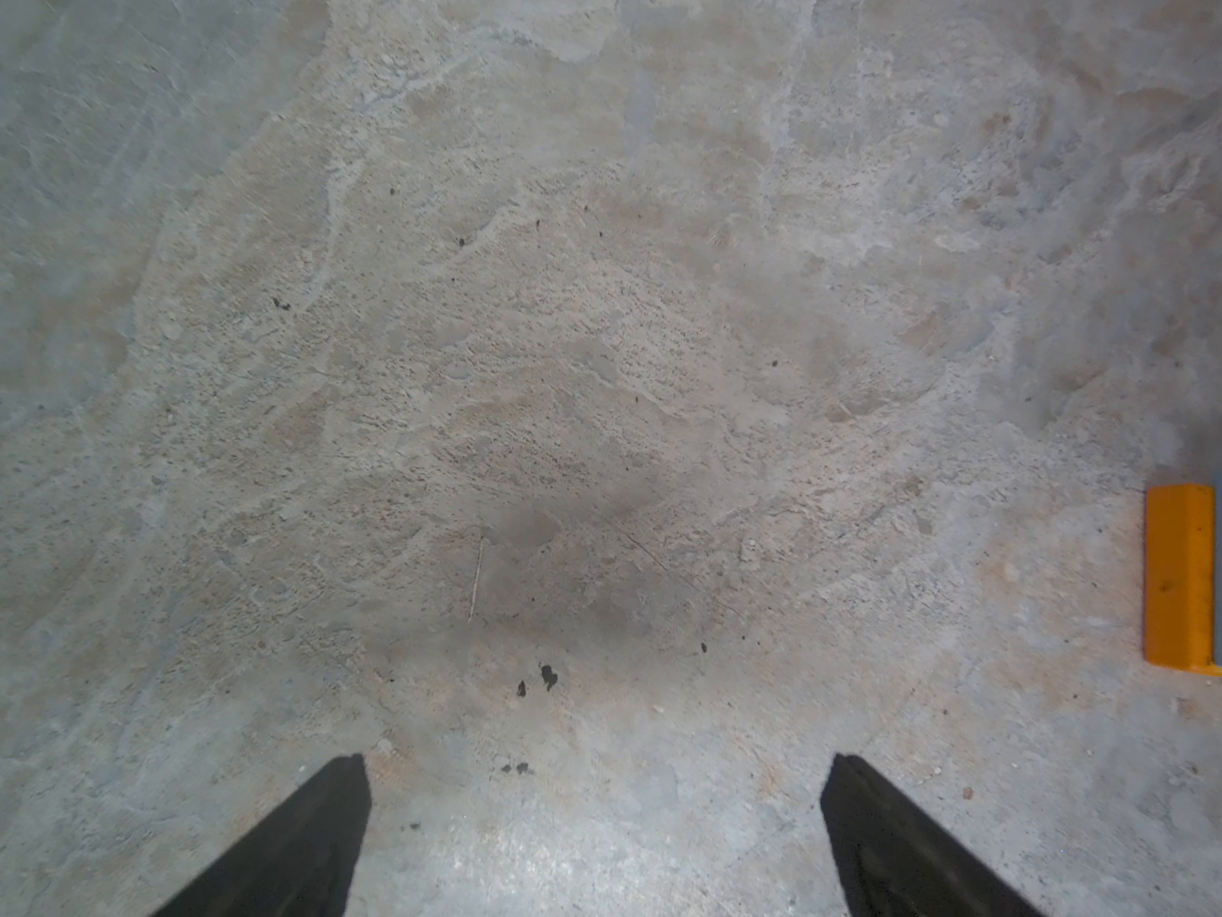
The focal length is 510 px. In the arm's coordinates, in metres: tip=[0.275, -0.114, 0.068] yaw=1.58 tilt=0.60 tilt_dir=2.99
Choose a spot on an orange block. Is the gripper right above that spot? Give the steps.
Orange block: pixel (1179, 507)
Where the gripper would land: (568, 695)
Offset right in the image ≈ 0.207 m
Offset up in the image ≈ 0.055 m
Image right, in the arm's axes = (cos(yaw), sin(yaw)) = (cos(1.58), sin(1.58)) = (-0.009, 1.000)
Image up, in the arm's axes = (-sin(yaw), cos(yaw)) = (-1.000, -0.009)
Move = offset right × image right + offset up × image up = 0.207 × (-0.009, 1.000) + 0.055 × (-1.000, -0.009) = (-0.057, 0.207) m
New position = tip + move = (0.275, -0.114) + (-0.057, 0.207) = (0.218, 0.093) m
Distance to move = √((-0.057)² + 0.207²) = 0.215 m
Lined up (within 0.02 m)? 0.215 ≥ 0.02, so no
